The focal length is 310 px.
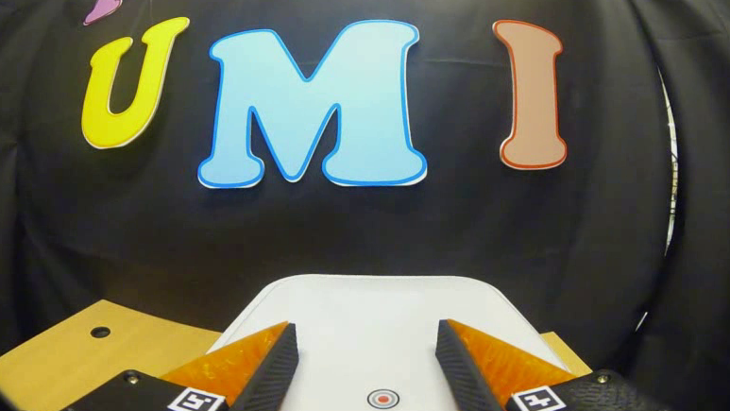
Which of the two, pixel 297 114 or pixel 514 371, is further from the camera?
pixel 297 114

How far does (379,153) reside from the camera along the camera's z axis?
426mm

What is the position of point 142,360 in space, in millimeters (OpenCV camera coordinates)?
(-442, 351, 390)

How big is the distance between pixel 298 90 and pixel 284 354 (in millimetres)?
411

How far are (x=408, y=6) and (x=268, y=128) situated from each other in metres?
0.34

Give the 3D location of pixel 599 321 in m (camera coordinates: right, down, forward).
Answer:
(0.538, 0.309, 0.483)

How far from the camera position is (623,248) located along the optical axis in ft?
1.48

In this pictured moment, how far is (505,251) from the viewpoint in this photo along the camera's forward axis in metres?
0.48

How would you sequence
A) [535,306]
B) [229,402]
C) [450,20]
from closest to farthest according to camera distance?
1. [229,402]
2. [450,20]
3. [535,306]

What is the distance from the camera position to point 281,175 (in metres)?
0.44

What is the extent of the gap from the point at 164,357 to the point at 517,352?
2.040 feet

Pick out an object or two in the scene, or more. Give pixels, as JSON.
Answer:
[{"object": "small round red-ringed button", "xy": [382, 398]}, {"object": "shut white lid", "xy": [373, 333]}]

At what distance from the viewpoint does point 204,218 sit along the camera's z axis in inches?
18.27

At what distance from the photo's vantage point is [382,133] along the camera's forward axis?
0.42 metres

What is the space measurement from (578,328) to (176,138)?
0.93 meters

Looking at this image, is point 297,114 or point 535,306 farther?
point 535,306

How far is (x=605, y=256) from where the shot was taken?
465mm

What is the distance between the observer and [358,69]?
16.17 inches
